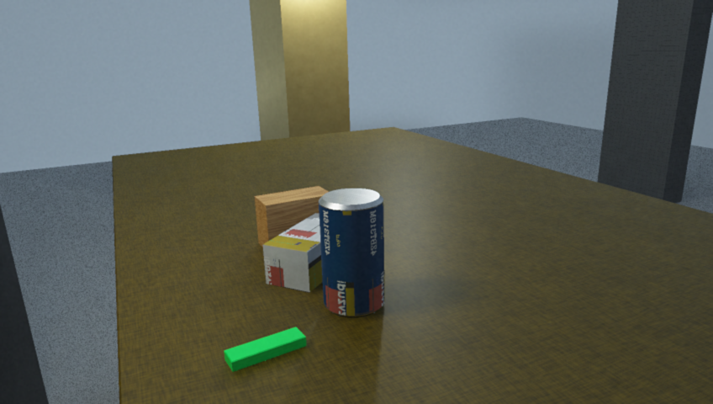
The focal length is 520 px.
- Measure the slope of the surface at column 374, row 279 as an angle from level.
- 90°
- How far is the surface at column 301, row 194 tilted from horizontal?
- 1°
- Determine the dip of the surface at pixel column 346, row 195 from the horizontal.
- 0°
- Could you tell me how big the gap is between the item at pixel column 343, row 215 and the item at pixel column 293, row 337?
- 2.0 inches
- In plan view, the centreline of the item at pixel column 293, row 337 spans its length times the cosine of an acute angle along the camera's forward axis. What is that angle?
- 59°
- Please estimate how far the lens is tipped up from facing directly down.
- 73°
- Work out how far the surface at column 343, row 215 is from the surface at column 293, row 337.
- 4.8 inches
